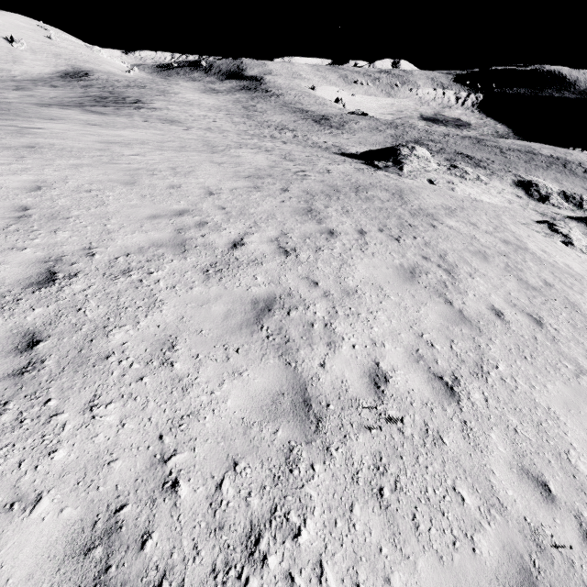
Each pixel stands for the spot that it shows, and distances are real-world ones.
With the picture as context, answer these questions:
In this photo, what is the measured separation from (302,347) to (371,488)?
6.02 feet

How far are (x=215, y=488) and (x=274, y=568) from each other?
73cm

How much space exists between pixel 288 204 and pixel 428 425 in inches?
312

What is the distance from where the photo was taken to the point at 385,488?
2.85 metres

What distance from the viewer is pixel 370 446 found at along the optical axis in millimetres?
3168

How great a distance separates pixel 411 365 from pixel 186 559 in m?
3.49

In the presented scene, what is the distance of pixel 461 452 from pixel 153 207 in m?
7.70

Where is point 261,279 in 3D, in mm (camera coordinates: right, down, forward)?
(-583, -262, 5410)

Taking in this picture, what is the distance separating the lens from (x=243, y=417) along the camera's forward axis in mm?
3088

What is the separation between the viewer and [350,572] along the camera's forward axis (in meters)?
2.28

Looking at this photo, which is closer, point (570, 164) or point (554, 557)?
point (554, 557)

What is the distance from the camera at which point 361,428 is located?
3314 millimetres

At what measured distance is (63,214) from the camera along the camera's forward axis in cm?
596

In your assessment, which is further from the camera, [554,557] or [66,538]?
[554,557]

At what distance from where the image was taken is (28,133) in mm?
10656

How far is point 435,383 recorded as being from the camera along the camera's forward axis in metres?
4.18

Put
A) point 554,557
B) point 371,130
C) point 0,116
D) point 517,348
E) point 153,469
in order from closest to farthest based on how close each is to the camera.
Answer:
point 153,469 → point 554,557 → point 517,348 → point 0,116 → point 371,130

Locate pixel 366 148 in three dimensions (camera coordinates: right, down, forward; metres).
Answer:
(10.32, -20.57, 41.53)

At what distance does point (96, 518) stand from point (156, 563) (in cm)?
56

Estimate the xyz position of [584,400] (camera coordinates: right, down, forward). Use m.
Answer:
(4.66, 1.71, 4.70)

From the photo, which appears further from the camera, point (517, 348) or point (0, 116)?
point (0, 116)

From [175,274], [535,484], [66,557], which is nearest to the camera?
[66,557]

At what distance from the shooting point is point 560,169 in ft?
126
